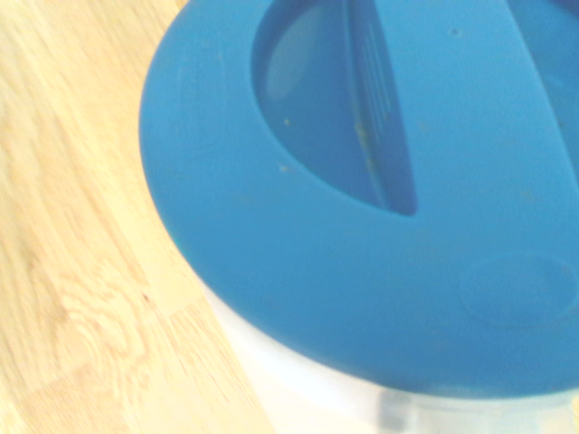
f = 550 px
[request] Estimate the distance between the camera and the surface at [21, 22]. Report lengths in cm.
[reply] 38.9 centimeters
[request] Estimate the distance between the camera and the surface at [105, 20]. Report lengths in cm.
[reply] 39.1 centimeters
[request] Estimate the distance between the camera and the surface at [72, 19]. Report lengths in cm.
[reply] 39.1 centimeters
[request] Estimate the distance between the camera and the surface at [2, 208]. Report lengths in cm.
[reply] 37.4 centimeters
[request] Based on this photo, what's the distance between the surface at [72, 19] and the surface at [2, 208], in cm?
[reply] 14.1 centimeters
[request] Estimate the real-world distance between the surface at [105, 20] and the surface at [21, 22]. Report lengths in cm.
[reply] 5.9 centimeters
